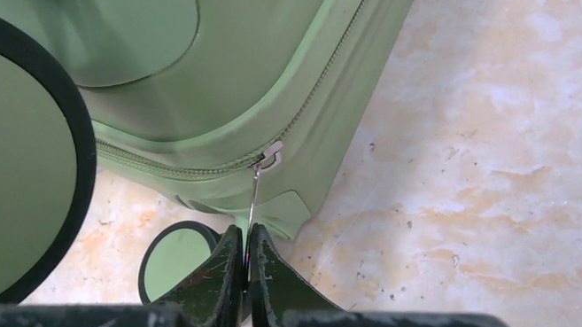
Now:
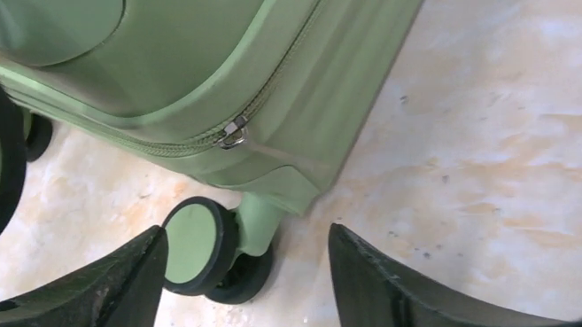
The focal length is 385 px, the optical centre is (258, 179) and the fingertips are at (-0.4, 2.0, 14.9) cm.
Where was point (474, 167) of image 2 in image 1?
[434, 215]
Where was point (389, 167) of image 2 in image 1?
[357, 210]
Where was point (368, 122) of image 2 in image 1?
[342, 165]
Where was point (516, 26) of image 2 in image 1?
[471, 88]
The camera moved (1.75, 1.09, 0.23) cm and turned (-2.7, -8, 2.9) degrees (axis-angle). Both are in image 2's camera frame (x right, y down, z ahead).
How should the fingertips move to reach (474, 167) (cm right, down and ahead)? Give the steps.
Same point in image 1: (434, 215)
Lens distortion: small
Without the rotation = (434, 215) rotated by (2.7, 8, -2.9) degrees = (505, 188)
Shift in x = 505 - 474 = 31 px
Pixels from centre = 505 - 258 = 247 px
Depth = (focal length × move right - pixels from centre × move ahead) / shift = (385 × 1.75 - 247 × 0.23) / 31 = (673.75 - 56.81) / 31 = 616.94 / 31 = 19.9 cm
Right of the camera ≈ 11.3 cm
Down from the camera ≈ -0.7 cm
Offset = (right, down, depth) - fingertips = (11.3, -0.7, 19.9) - (-0.4, 2.0, 14.9) = (11.7, -2.7, 5.0) cm
Between the fingers? no
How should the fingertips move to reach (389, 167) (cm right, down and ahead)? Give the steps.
Same point in image 1: (357, 210)
Lens distortion: small
Without the rotation = (357, 210) rotated by (2.7, 8, -2.9) degrees = (418, 186)
Shift in x = 418 - 389 = 29 px
Pixels from centre = 418 - 258 = 160 px
Depth = (focal length × move right - pixels from centre × move ahead) / shift = (385 × 1.75 - 160 × 0.23) / 29 = (673.75 - 36.8) / 29 = 636.95 / 29 = 22.0 cm
Right of the camera = (x - centre x) × depth / focal length = (389 - 258) × 22.0 / 385 = 7.5 cm
Down from the camera = (y - centre y) × depth / focal length = (167 - 179) × 22.0 / 385 = -0.7 cm
Offset = (right, down, depth) - fingertips = (7.5, -0.7, 22.0) - (-0.4, 2.0, 14.9) = (7.9, -2.7, 7.1) cm
Between the fingers? no
